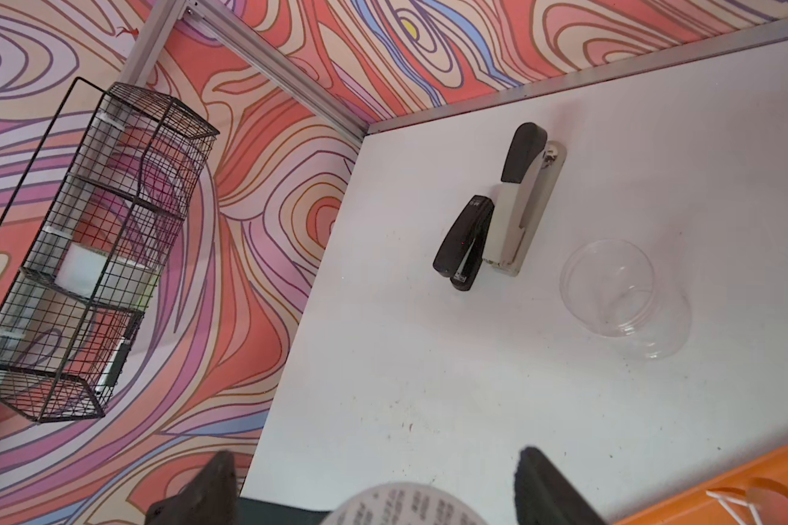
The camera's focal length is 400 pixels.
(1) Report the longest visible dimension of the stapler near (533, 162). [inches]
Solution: 5.8 inches
